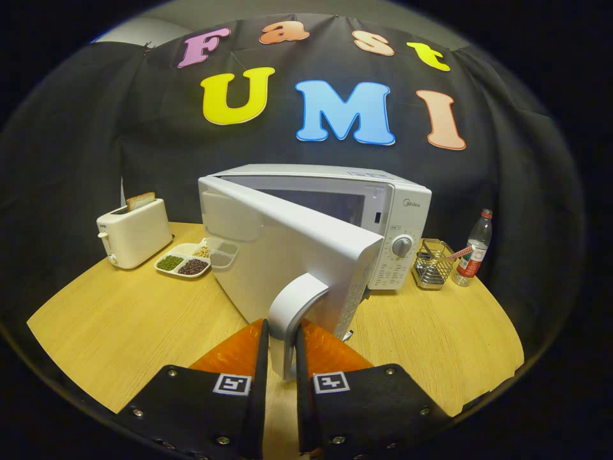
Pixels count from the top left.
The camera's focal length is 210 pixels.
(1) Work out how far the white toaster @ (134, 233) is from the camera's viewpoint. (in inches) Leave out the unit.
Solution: 15.7
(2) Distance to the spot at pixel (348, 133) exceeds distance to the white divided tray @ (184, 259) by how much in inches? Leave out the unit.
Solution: 7.8
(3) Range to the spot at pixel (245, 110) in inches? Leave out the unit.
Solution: 25.4
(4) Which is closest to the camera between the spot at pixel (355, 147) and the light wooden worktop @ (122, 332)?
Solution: light wooden worktop @ (122, 332)
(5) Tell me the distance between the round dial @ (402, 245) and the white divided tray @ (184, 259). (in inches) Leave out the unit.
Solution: 19.4
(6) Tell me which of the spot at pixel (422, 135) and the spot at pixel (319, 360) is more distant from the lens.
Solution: spot at pixel (422, 135)
